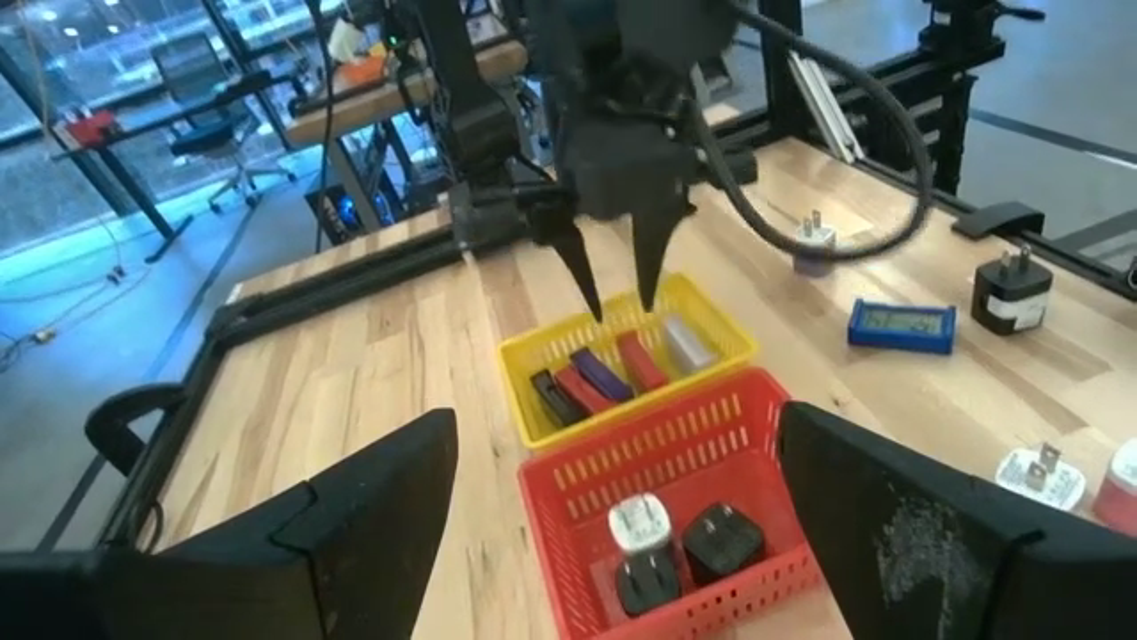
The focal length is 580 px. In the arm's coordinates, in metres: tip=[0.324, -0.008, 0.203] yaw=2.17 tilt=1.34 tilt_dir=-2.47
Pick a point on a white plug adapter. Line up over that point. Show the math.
White plug adapter: at (638, 527)
Where the gripper would land: below the image
Offset right in the image ≈ -0.030 m
Offset up in the image ≈ 0.108 m
Image right, in the arm's axes = (cos(yaw), sin(yaw)) = (cos(2.17), sin(2.17)) = (-0.564, 0.826)
Image up, in the arm's axes = (-sin(yaw), cos(yaw)) = (-0.826, -0.564)
Move = offset right · image right + offset up · image up = -0.030 · (-0.564, 0.826) + 0.108 · (-0.826, -0.564) = (-0.072, -0.086) m
Goal = tip + move = (0.324, -0.008) + (-0.072, -0.086) = (0.252, -0.094) m
Distance to move = √((-0.072)² + (-0.086)²) = 0.112 m
Lined up before the move (within 0.02 m)? 0.112 ≥ 0.02, so no
